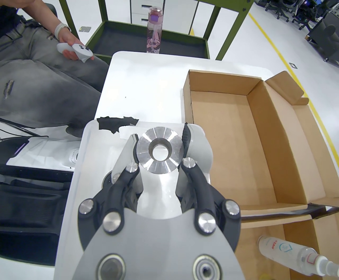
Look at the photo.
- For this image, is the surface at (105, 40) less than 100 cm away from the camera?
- yep
